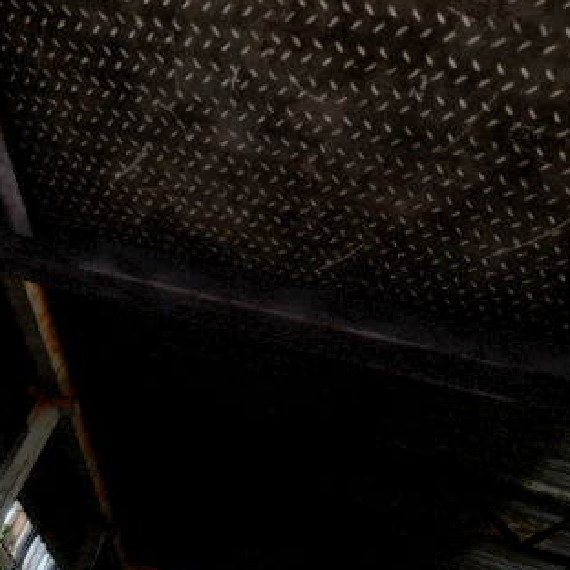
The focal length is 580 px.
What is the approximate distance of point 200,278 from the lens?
2544 mm

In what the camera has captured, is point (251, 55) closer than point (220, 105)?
Yes

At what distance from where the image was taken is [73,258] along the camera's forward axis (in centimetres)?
254

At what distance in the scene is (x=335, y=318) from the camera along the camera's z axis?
248 centimetres

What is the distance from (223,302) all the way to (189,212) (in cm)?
41

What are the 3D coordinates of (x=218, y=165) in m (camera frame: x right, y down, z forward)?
(-0.26, -0.46, 2.18)

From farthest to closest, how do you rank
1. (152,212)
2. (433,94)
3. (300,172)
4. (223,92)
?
(152,212) → (300,172) → (223,92) → (433,94)

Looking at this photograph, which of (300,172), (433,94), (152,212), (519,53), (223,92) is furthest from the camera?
(152,212)

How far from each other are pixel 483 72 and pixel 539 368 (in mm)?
1212

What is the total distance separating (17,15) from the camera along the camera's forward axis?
185cm

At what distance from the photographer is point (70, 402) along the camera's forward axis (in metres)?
12.7

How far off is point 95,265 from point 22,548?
21689 mm

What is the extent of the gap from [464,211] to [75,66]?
4.81 feet

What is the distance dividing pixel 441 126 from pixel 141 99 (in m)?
1.02

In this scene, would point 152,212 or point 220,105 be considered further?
point 152,212

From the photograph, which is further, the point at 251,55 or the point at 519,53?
the point at 251,55

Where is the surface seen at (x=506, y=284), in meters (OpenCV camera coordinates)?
(0.81, -0.02, 2.34)

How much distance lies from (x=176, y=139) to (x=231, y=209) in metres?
0.37

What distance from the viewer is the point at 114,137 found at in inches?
85.7

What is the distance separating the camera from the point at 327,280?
99.7 inches

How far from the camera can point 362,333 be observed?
8.09 ft

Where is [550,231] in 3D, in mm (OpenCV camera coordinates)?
(877, -194, 2124)

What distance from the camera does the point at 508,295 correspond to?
238 cm
